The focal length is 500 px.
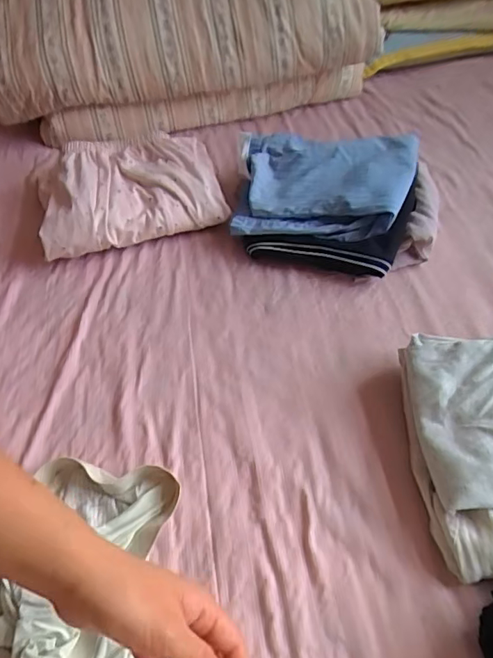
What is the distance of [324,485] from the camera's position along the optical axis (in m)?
0.54

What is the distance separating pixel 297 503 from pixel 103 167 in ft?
1.94

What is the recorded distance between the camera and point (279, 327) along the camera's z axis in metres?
0.66

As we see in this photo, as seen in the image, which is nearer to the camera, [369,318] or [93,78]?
[369,318]

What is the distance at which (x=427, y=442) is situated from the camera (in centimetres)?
52.4

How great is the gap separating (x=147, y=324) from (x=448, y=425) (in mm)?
396

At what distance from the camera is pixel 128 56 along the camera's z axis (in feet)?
2.93

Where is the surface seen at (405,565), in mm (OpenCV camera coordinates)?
(155, 230, 489)

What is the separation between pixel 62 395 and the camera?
613 mm

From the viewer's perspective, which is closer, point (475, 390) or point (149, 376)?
point (475, 390)

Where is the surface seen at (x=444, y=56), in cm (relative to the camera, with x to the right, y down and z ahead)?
(47.1, -64.6, 118.5)

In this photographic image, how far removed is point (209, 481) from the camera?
0.55 m

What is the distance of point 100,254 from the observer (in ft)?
2.44

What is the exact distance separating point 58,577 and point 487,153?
96.4 centimetres

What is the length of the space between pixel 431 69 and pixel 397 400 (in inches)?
36.02

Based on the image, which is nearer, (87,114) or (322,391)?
(322,391)

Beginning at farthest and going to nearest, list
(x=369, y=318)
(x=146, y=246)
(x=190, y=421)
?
(x=146, y=246)
(x=369, y=318)
(x=190, y=421)

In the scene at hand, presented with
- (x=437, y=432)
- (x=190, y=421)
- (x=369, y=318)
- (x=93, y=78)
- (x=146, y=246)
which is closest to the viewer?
(x=437, y=432)

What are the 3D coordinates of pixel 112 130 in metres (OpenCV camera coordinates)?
(-0.251, -0.373, 0.941)

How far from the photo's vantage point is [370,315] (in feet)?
2.18

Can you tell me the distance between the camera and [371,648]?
17.67 inches

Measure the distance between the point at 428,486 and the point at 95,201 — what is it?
22.66 inches

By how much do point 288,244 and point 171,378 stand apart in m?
0.26
